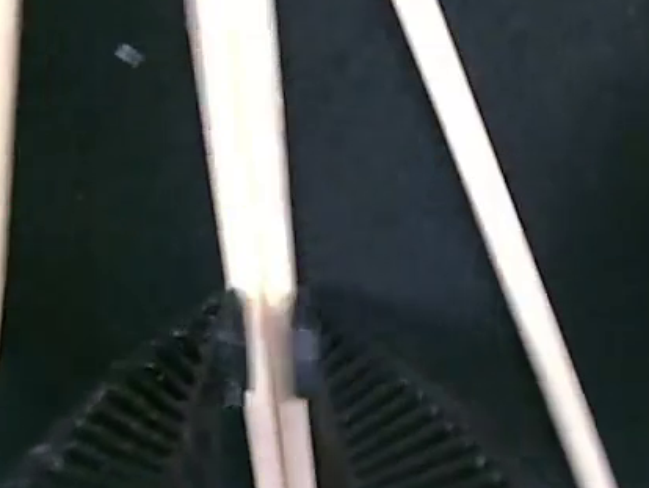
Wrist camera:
depth from camera for the spot at (223, 38)
Measure in centimetres. Roughly is fine.
That's 11 centimetres.

distance from camera to the spot at (619, 29) in centimetres? Roughly is fine.
Looks like 12 centimetres.

Find out if the spot at (433, 157) is farther than 7.8 centimetres from the camera
Yes or no?
Yes

How far back from the lens is the spot at (640, 156) in centimetres? Roughly is fine.
It's 12 centimetres away.

Please verify whether the lens is less than 20 centimetres from the spot at (44, 29). Yes or no?
Yes

Give the depth of the spot at (602, 349) relative to the camera. Measure in centimetres. Roughly is fine.
It's roughly 14 centimetres from the lens.

Range to the spot at (607, 101) in centimetres? Roughly is fine.
12 centimetres.

Distance of the spot at (223, 38) relative to the spot at (640, 156) in centimetres? Roughly is fine.
Approximately 7 centimetres.

